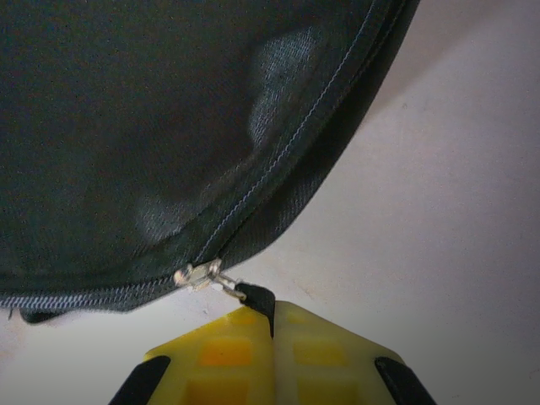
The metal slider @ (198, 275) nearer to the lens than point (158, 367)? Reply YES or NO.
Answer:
NO
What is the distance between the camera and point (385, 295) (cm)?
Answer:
approx. 14.9 centimetres
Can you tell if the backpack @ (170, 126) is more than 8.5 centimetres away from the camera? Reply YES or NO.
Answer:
YES
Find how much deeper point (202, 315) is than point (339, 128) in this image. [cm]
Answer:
approx. 2.3 centimetres
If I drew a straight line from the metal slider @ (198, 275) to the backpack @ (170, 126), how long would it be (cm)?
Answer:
approx. 7.6 centimetres
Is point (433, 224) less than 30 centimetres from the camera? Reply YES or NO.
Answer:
YES
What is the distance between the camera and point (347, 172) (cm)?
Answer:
approx. 15.2 centimetres
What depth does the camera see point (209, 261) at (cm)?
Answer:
approx. 11.5 centimetres
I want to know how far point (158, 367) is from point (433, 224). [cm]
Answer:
approx. 12.8 centimetres
